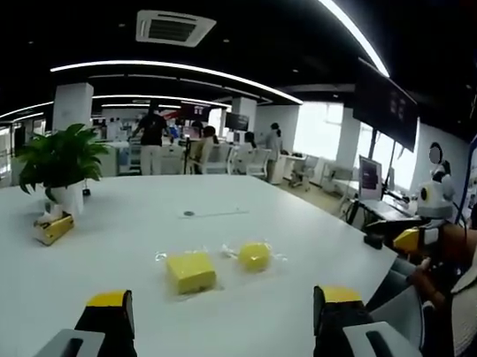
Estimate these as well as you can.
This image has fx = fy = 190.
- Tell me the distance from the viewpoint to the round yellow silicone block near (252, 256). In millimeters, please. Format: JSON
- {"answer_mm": 433}
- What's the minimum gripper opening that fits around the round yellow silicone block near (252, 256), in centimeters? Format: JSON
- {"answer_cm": 7.7}
